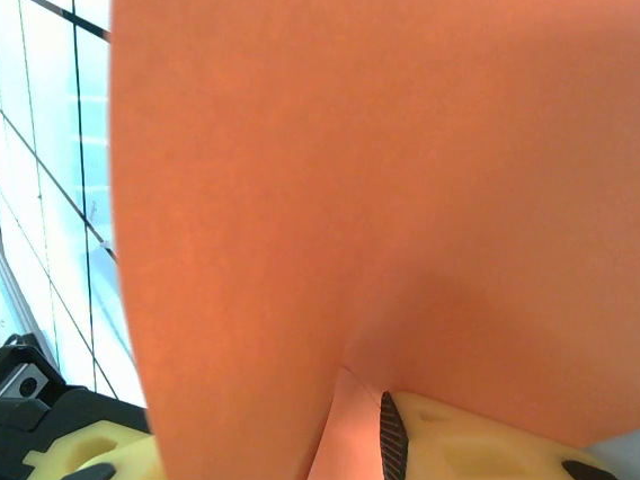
[request] is the camera less than 100 millimetres away from the spot at pixel (471,27)
[A] No
[B] Yes
[reply] [B]
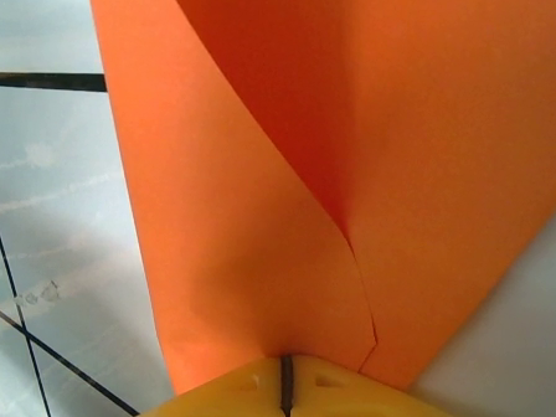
[request] is the camera less than 290 millimetres away from the spot at pixel (45,224)
[A] Yes
[B] No
[reply] [A]
